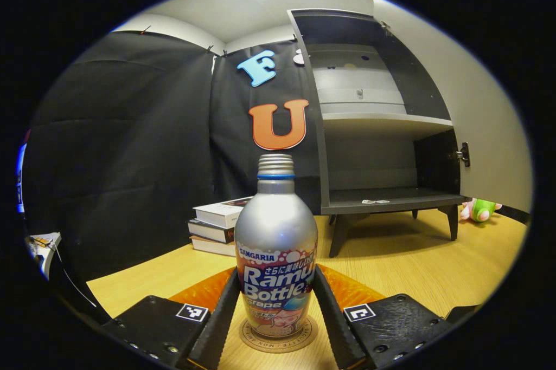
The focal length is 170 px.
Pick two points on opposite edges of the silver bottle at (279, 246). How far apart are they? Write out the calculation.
Physical size ≈ 5.3 cm
Edges: (235, 246), (317, 246)
Size in the image = 317 - 235 = 82 px
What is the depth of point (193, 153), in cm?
72.7
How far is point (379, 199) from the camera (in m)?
0.327
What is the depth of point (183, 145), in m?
0.681
